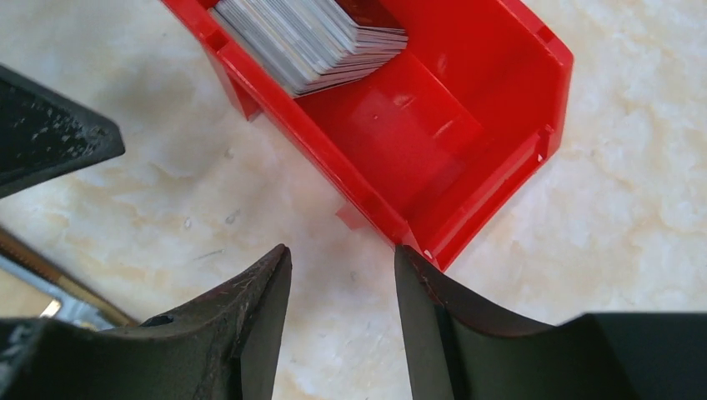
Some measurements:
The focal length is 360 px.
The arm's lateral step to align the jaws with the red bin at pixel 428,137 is 5.2 cm right.
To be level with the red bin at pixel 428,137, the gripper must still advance 9.9 cm.
